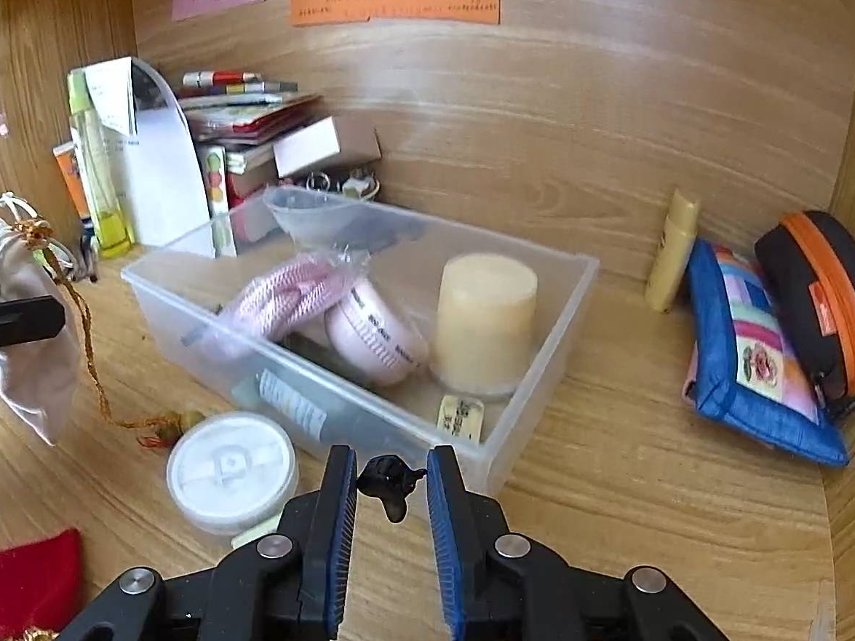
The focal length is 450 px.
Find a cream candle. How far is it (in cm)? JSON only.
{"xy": [484, 324], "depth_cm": 23.0}
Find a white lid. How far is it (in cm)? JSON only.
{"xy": [233, 466], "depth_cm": 19.8}
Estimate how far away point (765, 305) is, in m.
0.22
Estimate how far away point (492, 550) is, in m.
0.07
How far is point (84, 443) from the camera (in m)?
0.24
